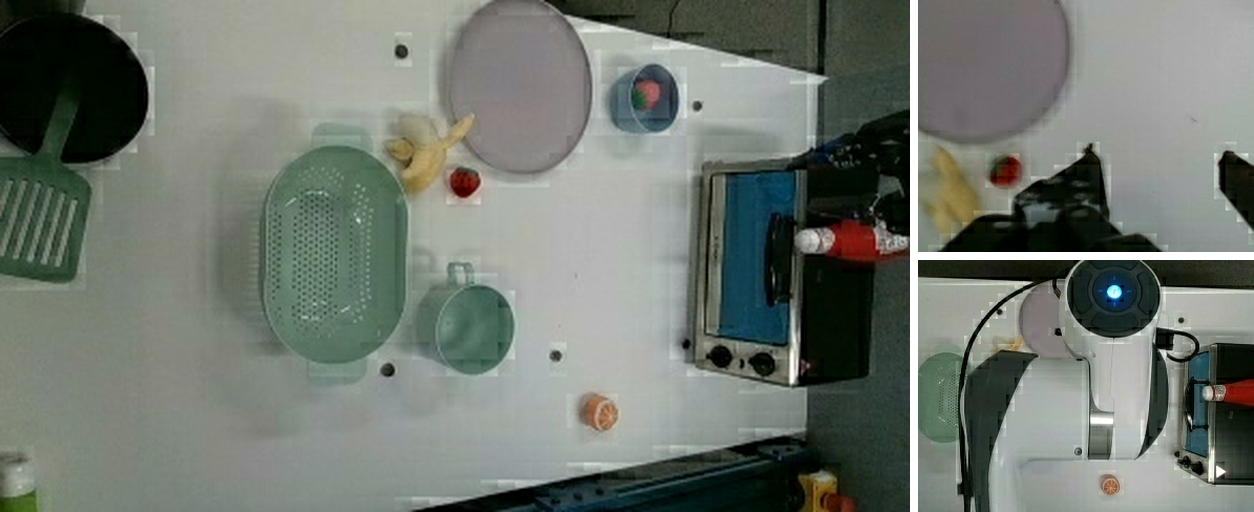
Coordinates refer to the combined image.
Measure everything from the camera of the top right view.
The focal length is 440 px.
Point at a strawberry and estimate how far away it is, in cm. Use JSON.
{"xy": [1006, 169], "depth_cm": 52.4}
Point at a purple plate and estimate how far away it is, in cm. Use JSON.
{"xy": [967, 43], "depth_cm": 46.8}
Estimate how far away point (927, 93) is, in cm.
46.5
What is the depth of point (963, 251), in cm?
9.3
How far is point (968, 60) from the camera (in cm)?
46.8
